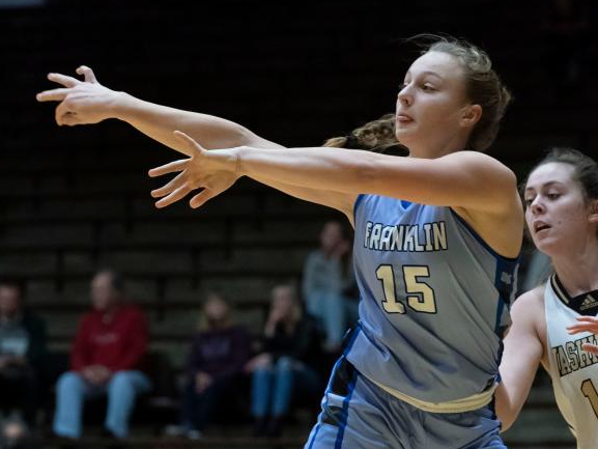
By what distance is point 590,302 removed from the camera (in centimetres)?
404

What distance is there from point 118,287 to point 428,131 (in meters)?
6.92

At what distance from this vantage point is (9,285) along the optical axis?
33.6ft

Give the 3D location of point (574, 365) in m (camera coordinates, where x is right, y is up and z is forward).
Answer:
(0.82, -0.42, 4.00)

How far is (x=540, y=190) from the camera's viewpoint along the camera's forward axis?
4.12 m

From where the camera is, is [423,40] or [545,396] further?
[423,40]

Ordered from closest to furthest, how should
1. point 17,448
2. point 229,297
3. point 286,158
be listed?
point 286,158 < point 17,448 < point 229,297

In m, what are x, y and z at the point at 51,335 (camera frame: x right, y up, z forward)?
(-2.09, -0.94, 11.39)

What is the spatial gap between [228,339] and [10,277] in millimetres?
3157

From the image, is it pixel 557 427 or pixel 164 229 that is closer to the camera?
pixel 557 427

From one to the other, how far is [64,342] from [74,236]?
1.65m

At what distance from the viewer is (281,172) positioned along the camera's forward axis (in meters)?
3.29

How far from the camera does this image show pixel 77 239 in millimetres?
12621

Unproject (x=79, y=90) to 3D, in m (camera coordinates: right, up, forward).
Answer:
(-0.60, 0.36, 3.66)

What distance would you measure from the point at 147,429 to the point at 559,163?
6693 millimetres

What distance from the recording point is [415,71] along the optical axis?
370 cm

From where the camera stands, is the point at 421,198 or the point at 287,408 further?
the point at 287,408

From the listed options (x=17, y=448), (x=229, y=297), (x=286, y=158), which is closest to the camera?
(x=286, y=158)

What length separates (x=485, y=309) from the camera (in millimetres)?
3625

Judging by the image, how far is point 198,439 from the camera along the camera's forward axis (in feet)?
31.2

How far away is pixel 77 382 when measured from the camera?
32.3 ft

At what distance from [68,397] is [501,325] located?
21.6 feet

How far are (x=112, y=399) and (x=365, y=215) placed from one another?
6.31 meters
